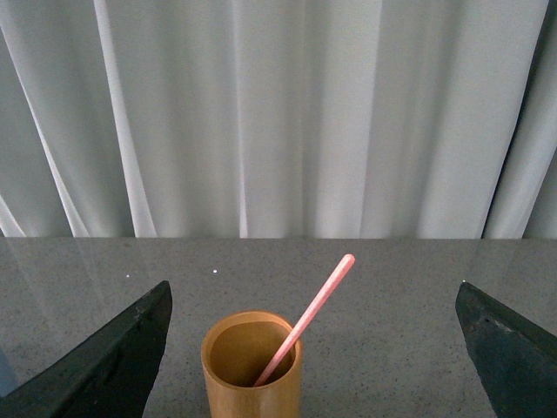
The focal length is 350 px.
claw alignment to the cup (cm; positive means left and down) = 4, 19
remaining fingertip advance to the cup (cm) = 14
